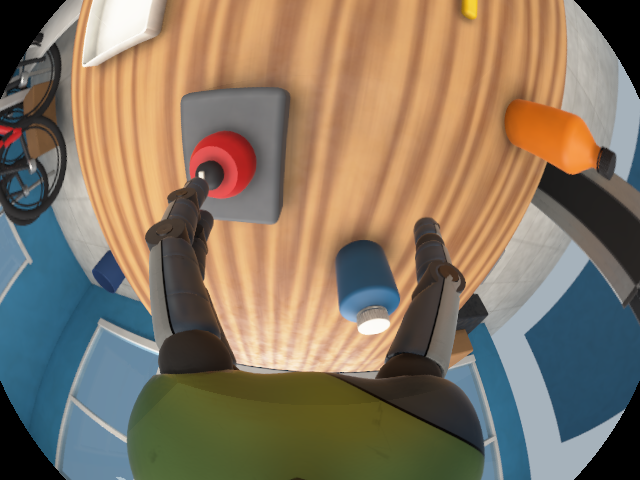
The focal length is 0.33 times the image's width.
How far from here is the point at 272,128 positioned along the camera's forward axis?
181mm

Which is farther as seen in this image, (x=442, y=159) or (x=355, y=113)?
(x=442, y=159)

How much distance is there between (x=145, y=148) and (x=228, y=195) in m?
0.199

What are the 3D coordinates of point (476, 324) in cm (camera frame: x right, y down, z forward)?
(120.6, 65.1, 121.7)

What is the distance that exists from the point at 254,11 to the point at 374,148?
233 millimetres

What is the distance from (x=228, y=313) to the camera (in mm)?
457

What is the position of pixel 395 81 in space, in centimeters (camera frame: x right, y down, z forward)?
(8.9, -18.6, 18.7)

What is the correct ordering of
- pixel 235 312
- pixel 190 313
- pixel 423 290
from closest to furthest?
pixel 190 313, pixel 423 290, pixel 235 312

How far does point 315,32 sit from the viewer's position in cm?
15.3

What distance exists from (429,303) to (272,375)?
0.058 m

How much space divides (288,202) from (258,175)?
0.080 metres

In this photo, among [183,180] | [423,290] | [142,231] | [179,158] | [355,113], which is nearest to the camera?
[423,290]

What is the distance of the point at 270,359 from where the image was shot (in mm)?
635

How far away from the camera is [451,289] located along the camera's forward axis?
2.83 inches

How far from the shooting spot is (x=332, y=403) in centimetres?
2.8

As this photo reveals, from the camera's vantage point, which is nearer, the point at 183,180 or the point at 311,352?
the point at 183,180

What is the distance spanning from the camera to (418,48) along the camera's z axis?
156 millimetres

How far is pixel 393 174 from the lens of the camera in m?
0.261

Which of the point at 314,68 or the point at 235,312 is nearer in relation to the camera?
the point at 314,68

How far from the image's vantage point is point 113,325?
152.0cm

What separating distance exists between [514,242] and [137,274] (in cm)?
257.4

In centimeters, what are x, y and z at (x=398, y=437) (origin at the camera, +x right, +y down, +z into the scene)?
(1.2, 3.1, 2.1)

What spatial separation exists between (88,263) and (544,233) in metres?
5.641
